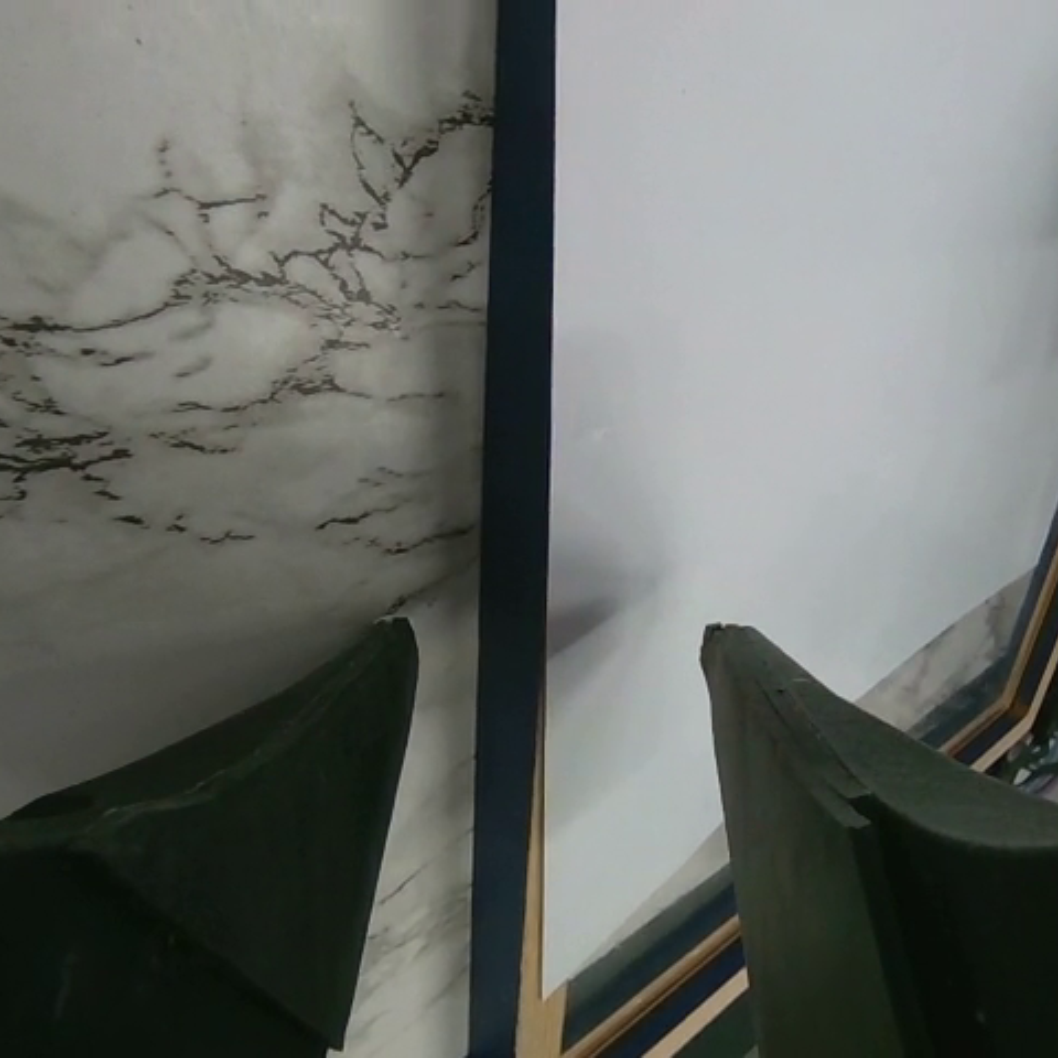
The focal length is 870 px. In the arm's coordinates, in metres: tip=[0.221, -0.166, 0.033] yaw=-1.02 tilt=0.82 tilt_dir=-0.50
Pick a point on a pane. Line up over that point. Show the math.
Pane: at (849, 254)
Going straight down, the gripper lands at: (510, 611)
Error right in the image ≈ 0.104 m
Error up in the image ≈ 0.050 m
Image right, in the arm's axes = (cos(yaw), sin(yaw)) = (cos(-1.02), sin(-1.02)) = (0.523, -0.852)
Image up, in the arm's axes = (-sin(yaw), cos(yaw)) = (0.852, 0.523)
Move = error right × image right + error up × image up = 0.104 × (0.523, -0.852) + 0.050 × (0.852, 0.523) = (0.097, -0.062) m
Goal = tip + move = (0.221, -0.166) + (0.097, -0.062) = (0.318, -0.228) m
Length of the move = √(0.097² + (-0.062)²) = 0.115 m
Lined up to begin with (within 0.02 m)? 0.115 ≥ 0.02, so no
